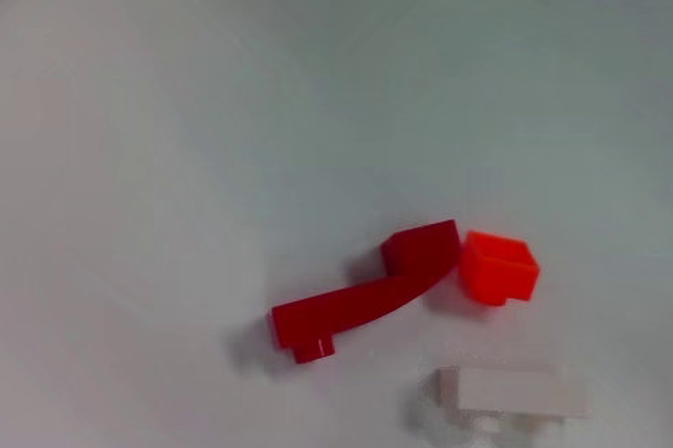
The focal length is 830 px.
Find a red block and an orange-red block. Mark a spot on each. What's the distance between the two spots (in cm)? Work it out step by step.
Red block: pixel (422, 254), depth ≈ 19.5 cm
Orange-red block: pixel (497, 267), depth ≈ 19.7 cm
Offset in the image plane ≈ 1.8 cm
Depth offset = 19.7 - 19.5 = 0.2 cm
Distance = √(offset in the image plane² + depth offset²) = √(1.8² + 0.2²) = 1.8 cm
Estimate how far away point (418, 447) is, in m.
0.20
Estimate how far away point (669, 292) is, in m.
0.22
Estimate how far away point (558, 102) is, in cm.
23.0
